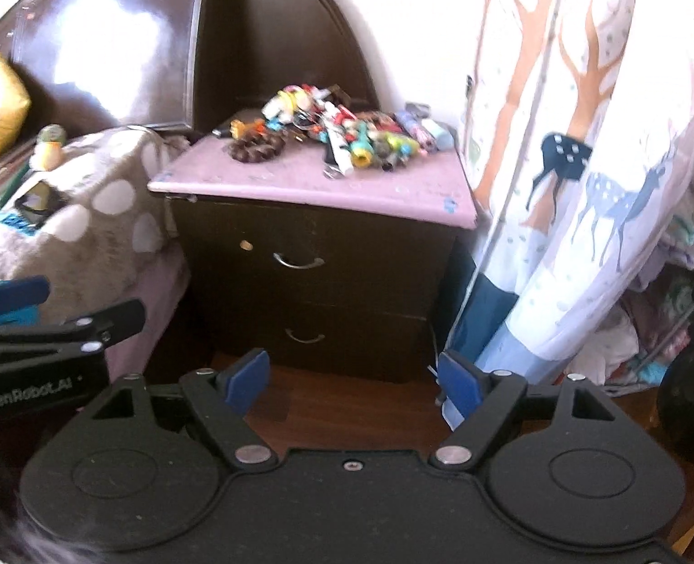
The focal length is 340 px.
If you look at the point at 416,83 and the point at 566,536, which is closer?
the point at 566,536

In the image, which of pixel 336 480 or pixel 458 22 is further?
pixel 458 22

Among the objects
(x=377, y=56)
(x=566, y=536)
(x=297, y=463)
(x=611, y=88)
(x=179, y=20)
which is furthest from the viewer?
(x=377, y=56)

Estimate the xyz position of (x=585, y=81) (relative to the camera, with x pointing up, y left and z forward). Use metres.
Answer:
(0.187, -0.220, 0.212)

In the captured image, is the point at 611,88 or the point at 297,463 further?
the point at 611,88

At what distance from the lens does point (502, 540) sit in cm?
3.4

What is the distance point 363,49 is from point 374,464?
2.343ft

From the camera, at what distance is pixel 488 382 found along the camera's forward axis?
9.2cm

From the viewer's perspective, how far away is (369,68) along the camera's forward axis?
591mm

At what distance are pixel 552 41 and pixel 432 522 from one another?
0.38m

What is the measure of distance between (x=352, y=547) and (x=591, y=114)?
1.172ft

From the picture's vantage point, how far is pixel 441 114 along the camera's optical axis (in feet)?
2.10

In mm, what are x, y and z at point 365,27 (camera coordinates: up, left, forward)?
(503, -32, 527)

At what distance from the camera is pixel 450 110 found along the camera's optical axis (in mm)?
628

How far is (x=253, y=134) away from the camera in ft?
1.66

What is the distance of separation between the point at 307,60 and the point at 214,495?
0.71 metres

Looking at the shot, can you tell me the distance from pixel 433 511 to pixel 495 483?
0.52 inches

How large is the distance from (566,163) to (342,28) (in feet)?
1.63

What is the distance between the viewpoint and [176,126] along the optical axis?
0.52 meters

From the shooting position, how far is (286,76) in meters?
0.59

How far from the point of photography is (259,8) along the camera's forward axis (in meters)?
0.48

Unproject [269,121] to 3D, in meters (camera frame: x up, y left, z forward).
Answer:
(0.279, 0.136, 0.530)

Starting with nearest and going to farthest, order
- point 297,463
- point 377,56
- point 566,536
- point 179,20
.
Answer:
point 566,536 < point 297,463 < point 179,20 < point 377,56
